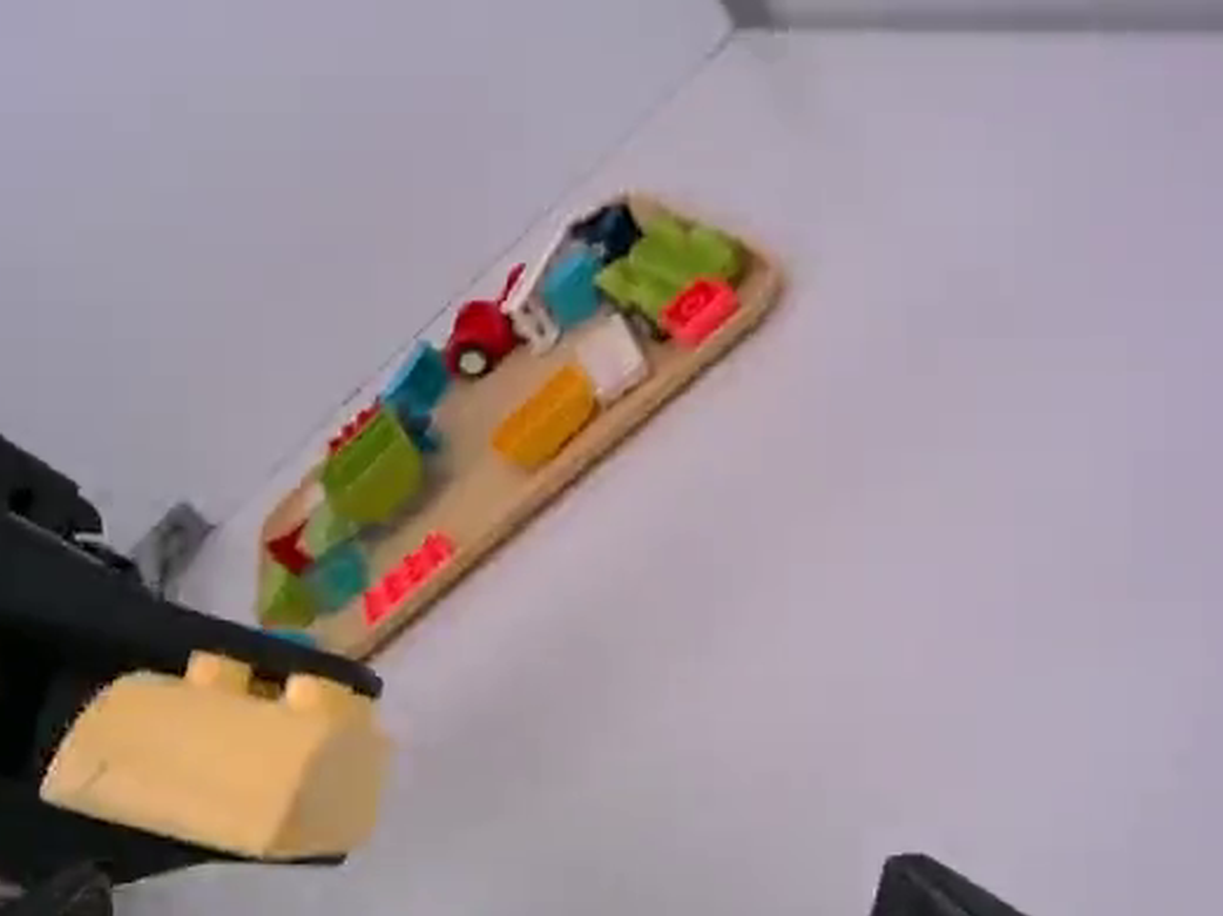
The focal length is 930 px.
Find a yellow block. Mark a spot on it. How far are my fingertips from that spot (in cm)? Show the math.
Where the fingertips would meet: pixel (497, 912), depth ≈ 9.5 cm
Yellow block: pixel (210, 762), depth ≈ 11.4 cm
Ahead = object depth - fingertip depth = 11.4 - 9.5 = 1.9 cm
Right of the fingertips ≈ -3.5 cm
Down from the fingertips ≈ -1.2 cm
Total distance = √(ahead² + right² + down²) = √(1.9² + (-3.5)² + (-1.2)²) = 4.2 cm
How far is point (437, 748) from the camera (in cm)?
42.4
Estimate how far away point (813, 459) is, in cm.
37.6
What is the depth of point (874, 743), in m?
0.280
